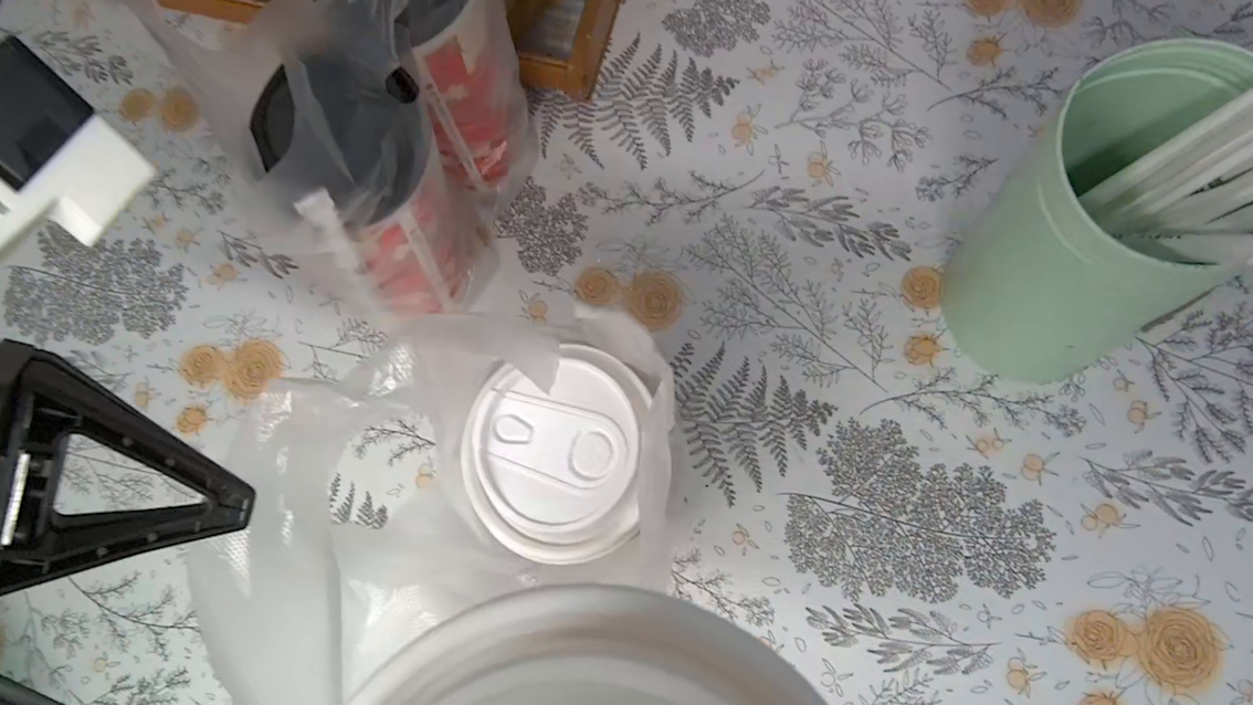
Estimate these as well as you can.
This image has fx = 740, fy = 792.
In reality, the white lid at pixel (549, 442) is 7.1 centimetres wide.
The z-distance from the camera to the pale green cup is 37.2 centimetres.
In this image, the depth of the white lid at pixel (549, 442) is roughly 30.6 centimetres.
